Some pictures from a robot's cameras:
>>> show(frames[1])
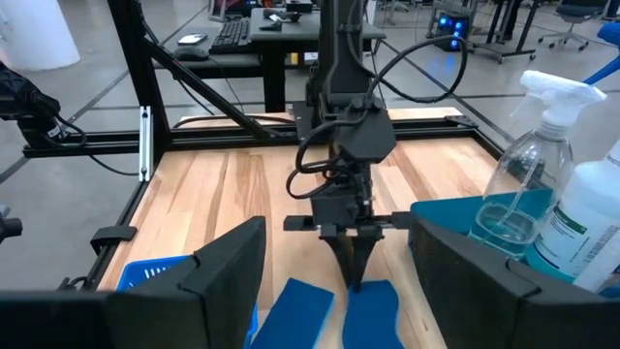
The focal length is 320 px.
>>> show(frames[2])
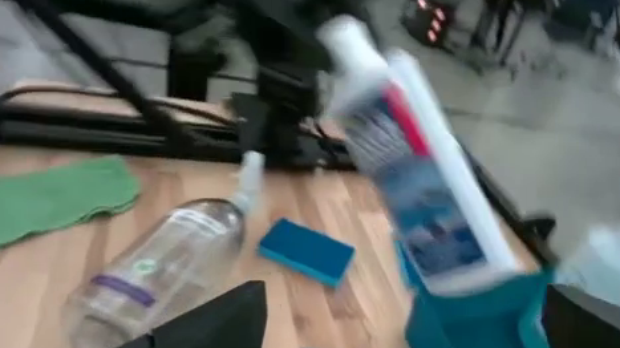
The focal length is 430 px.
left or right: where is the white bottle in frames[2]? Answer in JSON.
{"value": "right"}
